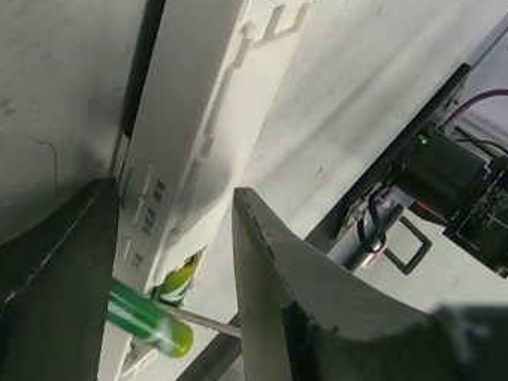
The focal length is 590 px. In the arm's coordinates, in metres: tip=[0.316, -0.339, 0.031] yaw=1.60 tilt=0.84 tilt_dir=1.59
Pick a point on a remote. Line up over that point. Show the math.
Remote: pixel (218, 50)
Spot straight below the gripper: (172, 196)
Gap right in the image ≈ 0.009 m
Gap up in the image ≈ 0.048 m
Image right, in the arm's axes = (cos(yaw), sin(yaw)) = (cos(1.60), sin(1.60)) = (-0.029, 1.000)
Image up, in the arm's axes = (-sin(yaw), cos(yaw)) = (-1.000, -0.029)
Move = gap right × image right + gap up × image up = 0.009 × (-0.029, 1.000) + 0.048 × (-1.000, -0.029) = (-0.048, 0.008) m
Target = tip + move = (0.316, -0.339) + (-0.048, 0.008) = (0.268, -0.331) m
Distance to move = √((-0.048)² + 0.008²) = 0.049 m
Lined up already (within 0.02 m)? 0.049 ≥ 0.02, so no
